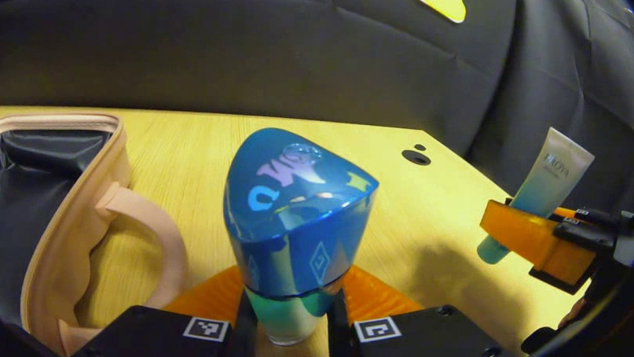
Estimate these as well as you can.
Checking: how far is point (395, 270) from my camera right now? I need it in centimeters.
Depth: 20.2 centimeters.
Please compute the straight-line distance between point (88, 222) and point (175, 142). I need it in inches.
Looks like 7.8 inches.
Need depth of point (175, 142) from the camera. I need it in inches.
Close to 11.3 inches.
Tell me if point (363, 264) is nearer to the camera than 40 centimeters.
Yes
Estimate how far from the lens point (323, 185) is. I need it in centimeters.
The camera is 7.1 centimeters from point (323, 185).
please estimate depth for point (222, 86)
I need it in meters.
It's 0.342 meters away.
